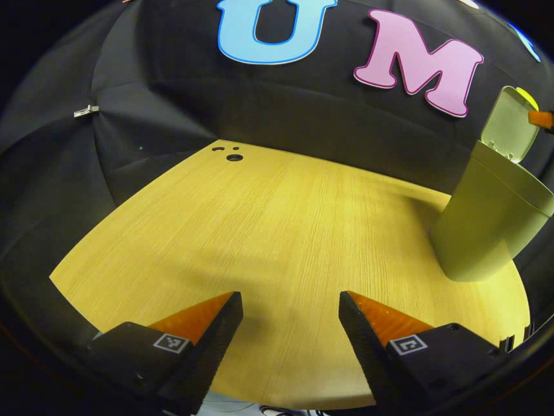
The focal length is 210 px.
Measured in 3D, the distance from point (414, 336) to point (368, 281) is 26.8 cm.
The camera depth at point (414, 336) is 6.5 cm.
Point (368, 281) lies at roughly 30.8 cm from the camera.
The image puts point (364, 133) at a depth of 54.1 cm.
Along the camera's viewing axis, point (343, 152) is 61.4 cm out.
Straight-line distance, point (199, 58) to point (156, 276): 64.8 cm.
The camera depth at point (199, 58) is 43.4 cm.
